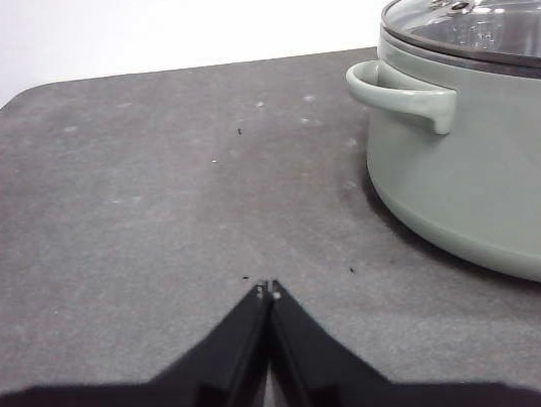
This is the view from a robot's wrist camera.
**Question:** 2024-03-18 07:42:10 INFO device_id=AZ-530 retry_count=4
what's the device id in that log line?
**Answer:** the device id is AZ-530.

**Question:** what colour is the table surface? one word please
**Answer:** grey

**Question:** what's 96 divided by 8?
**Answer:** it's 12

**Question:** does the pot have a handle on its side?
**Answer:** yes, it does

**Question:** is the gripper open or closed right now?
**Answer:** the gripper looks closed, with its fingertips together.

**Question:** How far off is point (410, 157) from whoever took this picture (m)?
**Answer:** 0.28

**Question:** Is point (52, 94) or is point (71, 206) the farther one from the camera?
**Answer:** point (52, 94)

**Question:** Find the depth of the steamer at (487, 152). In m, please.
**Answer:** 0.24

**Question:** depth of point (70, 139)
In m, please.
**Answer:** 0.55

